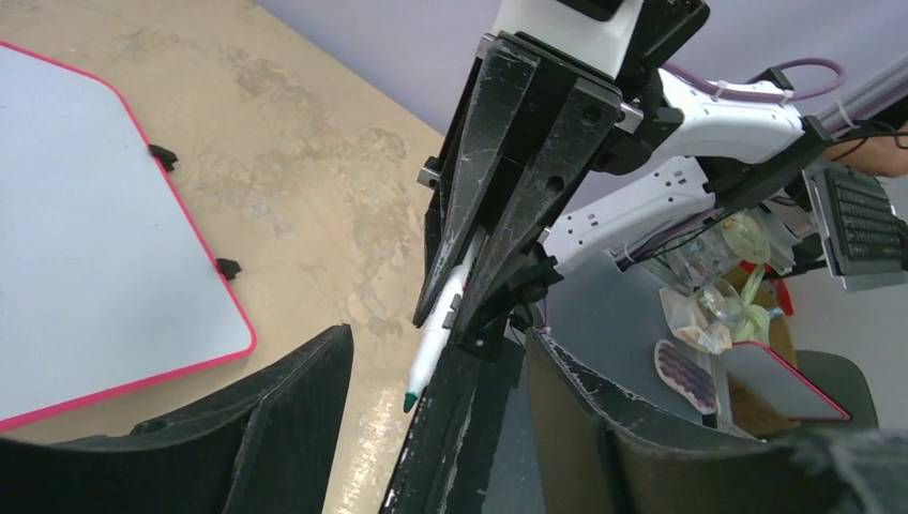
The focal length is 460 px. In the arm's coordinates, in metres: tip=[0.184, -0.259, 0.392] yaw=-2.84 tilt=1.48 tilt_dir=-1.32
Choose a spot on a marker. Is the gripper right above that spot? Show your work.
Marker: at (436, 329)
Where the gripper would land: (414, 356)
Gap right in the picture ≈ 0.010 m
Gap up in the picture ≈ 0.014 m
Picture right, in the arm's axes = (cos(yaw), sin(yaw)) = (cos(-2.84), sin(-2.84)) = (-0.955, -0.297)
Picture up, in the arm's axes = (-sin(yaw), cos(yaw)) = (0.297, -0.955)
Move = gap right × picture right + gap up × picture up = 0.010 × (-0.955, -0.297) + 0.014 × (0.297, -0.955) = (-0.005, -0.016) m
New position = tip + move = (0.184, -0.259) + (-0.005, -0.016) = (0.179, -0.275) m
Length of the move = √((-0.005)² + (-0.016)²) = 0.017 m
Lined up (within 0.02 m)? 0.017 < 0.02, so yes
